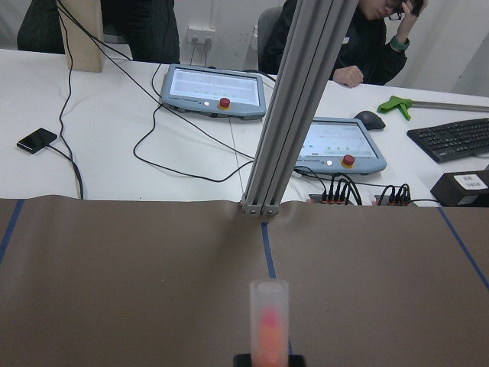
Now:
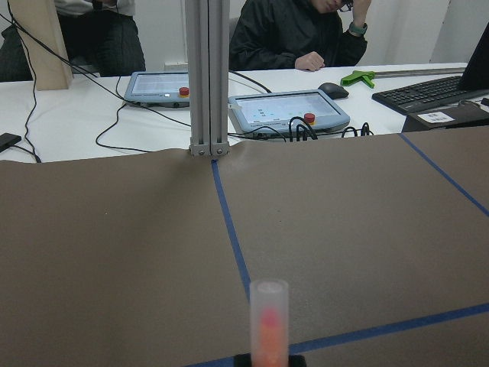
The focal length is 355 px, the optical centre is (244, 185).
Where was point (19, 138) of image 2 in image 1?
[54, 137]
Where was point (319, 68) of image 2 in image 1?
[357, 84]
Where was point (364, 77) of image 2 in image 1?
[401, 106]
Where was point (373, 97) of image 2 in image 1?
[408, 134]
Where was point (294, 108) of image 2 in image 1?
[333, 141]
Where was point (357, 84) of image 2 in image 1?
[394, 113]
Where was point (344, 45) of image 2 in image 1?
[383, 59]
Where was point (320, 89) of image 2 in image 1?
[358, 118]
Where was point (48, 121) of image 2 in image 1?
[83, 116]
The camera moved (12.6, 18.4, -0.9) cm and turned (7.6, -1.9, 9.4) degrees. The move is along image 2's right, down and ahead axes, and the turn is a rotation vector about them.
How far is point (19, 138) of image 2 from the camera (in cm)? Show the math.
In image 1: (54, 137)
Lens distortion: small
With the camera's turn undone = (54, 137) rotated by (-7.6, 1.9, -9.4) degrees = (68, 215)
Shift in y = 215 - 138 = 77 px
Pixels from centre = 215 - 185 = 30 px
Depth = (focal length * move down - pixels from centre * move ahead) / shift = (355 * 18.4 - 30 * (-0.9)) / 77 = (6532 - (-27)) / 77 = 6559 / 77 = 85.2 cm
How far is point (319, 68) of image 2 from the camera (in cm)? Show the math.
In image 1: (357, 84)
Lens distortion: small
With the camera's turn undone = (357, 84) rotated by (-7.6, 1.9, -9.4) degrees = (352, 115)
Shift in y = 115 - 68 = 47 px
Pixels from centre = 115 - 185 = -70 px
Depth = (focal length * move down - pixels from centre * move ahead) / shift = (355 * 18.4 - (-70) * (-0.9)) / 47 = (6532 - 63) / 47 = 6469 / 47 = 137.6 cm
